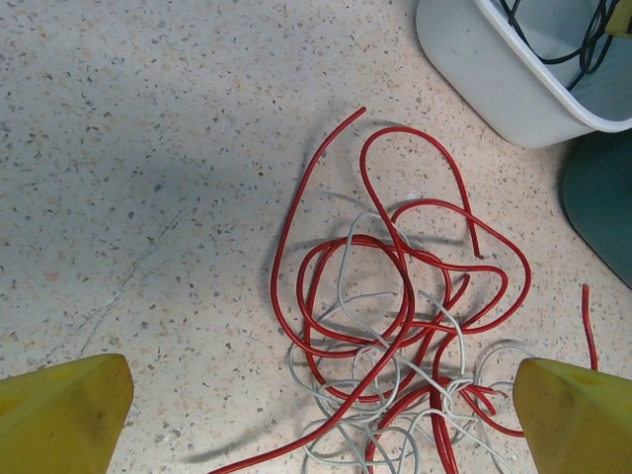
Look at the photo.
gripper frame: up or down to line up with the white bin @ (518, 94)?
up

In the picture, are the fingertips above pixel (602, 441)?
yes

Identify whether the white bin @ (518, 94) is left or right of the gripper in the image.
right

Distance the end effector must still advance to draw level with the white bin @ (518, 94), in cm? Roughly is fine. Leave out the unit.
18

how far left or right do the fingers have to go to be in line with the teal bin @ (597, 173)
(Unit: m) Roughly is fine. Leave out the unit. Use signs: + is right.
0.19

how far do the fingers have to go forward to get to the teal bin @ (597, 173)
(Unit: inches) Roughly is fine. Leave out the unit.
7

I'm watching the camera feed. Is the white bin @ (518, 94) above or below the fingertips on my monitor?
above

